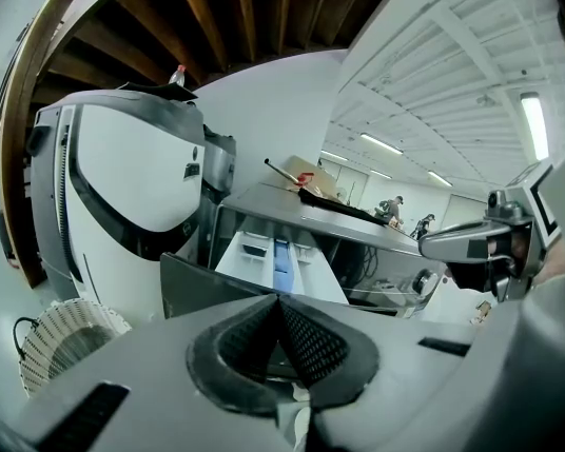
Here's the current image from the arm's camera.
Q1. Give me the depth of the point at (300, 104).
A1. 1314 millimeters

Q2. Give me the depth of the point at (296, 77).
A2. 1186 millimeters

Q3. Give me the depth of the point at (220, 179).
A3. 1046 millimeters

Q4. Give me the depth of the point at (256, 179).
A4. 1557 millimeters

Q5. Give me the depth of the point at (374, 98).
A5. 1850 millimeters

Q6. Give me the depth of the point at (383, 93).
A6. 1658 millimeters

